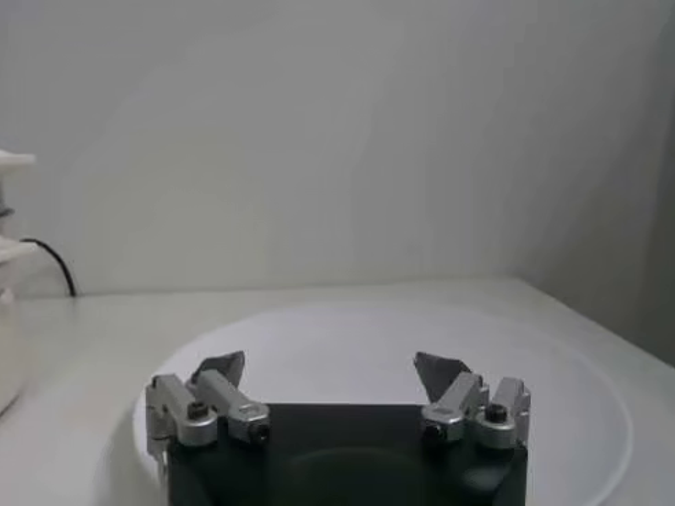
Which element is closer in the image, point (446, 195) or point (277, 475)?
point (277, 475)

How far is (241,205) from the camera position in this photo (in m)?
0.623

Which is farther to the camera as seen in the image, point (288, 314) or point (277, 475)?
point (288, 314)

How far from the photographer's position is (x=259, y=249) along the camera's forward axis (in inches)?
25.06

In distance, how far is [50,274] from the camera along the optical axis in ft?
2.048

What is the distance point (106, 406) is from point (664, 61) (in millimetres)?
768

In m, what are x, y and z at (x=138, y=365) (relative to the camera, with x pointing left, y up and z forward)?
(0.180, -0.101, 0.399)

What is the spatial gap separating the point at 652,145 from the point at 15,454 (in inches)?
31.03

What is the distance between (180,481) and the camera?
0.412 feet

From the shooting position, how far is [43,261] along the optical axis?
24.38 inches

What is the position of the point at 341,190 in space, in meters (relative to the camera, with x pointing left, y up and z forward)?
(-0.004, 0.085, 0.628)

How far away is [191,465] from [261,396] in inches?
8.12

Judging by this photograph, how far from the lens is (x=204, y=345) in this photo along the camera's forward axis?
368 mm

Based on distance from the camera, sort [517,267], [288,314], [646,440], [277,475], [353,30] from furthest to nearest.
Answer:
[517,267] → [353,30] → [288,314] → [646,440] → [277,475]

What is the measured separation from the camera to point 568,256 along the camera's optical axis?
0.674 m

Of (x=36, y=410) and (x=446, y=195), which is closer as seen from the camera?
(x=36, y=410)

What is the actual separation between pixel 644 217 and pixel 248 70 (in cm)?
58.8

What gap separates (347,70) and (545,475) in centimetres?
50.9

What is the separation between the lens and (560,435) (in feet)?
0.919

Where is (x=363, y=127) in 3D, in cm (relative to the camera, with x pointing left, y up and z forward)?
(-3.4, 16.8, 61.3)

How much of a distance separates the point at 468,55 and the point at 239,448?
599 millimetres

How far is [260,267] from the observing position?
641mm

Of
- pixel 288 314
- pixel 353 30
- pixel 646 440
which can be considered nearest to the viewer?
pixel 646 440
